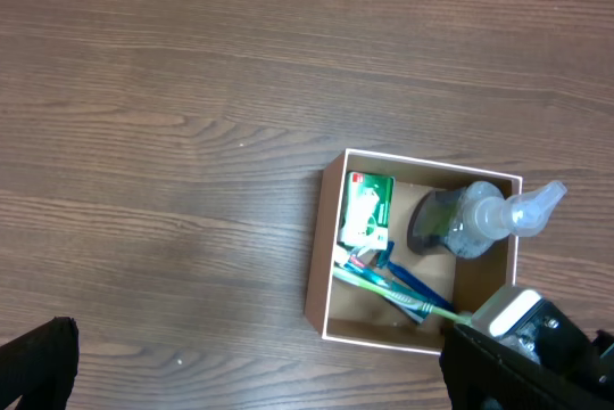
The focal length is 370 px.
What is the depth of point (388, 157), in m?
0.371
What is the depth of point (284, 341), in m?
0.442
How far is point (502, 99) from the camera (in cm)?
49.0
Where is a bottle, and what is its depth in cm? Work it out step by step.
Pixel: (465, 218)
Edges: (487, 182), (487, 249)
Size in the image = 249 - 182 = 67 px
True size ~ 6.6 cm
Depth = focal length * true size / size in the image = 370 * 6.6 / 67 = 36.4 cm
